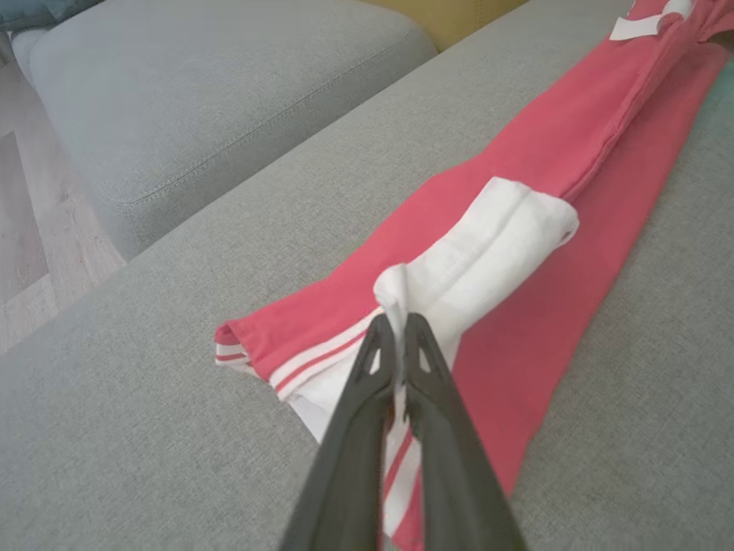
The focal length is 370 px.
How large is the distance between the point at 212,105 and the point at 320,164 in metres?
0.27

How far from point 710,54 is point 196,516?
485 millimetres

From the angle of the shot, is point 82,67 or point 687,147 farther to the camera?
point 82,67

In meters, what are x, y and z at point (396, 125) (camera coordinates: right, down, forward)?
(0.028, -0.139, 0.350)

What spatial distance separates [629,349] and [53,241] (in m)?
1.36

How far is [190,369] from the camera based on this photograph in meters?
0.24

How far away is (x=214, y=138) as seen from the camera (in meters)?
0.49

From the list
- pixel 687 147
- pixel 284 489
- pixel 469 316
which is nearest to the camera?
pixel 469 316

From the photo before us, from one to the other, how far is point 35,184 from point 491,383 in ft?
5.57

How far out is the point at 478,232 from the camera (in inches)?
5.60

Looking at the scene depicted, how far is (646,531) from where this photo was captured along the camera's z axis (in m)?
0.14

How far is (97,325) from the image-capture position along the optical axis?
304 mm

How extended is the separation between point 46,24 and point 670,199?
1641mm

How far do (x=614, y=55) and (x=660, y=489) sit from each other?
297 millimetres

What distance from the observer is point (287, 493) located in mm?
182

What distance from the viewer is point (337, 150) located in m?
0.36

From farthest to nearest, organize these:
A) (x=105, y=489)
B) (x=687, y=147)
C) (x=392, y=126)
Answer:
(x=392, y=126) → (x=687, y=147) → (x=105, y=489)

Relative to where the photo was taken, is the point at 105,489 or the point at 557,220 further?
the point at 105,489

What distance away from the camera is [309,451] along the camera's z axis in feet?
0.63

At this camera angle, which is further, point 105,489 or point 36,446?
point 36,446

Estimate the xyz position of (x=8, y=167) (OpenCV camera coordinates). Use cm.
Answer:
(-137.2, -41.5, 149.6)

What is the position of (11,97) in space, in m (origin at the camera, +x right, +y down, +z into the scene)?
(-1.859, -0.933, 2.044)

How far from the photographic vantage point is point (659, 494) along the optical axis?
146 millimetres
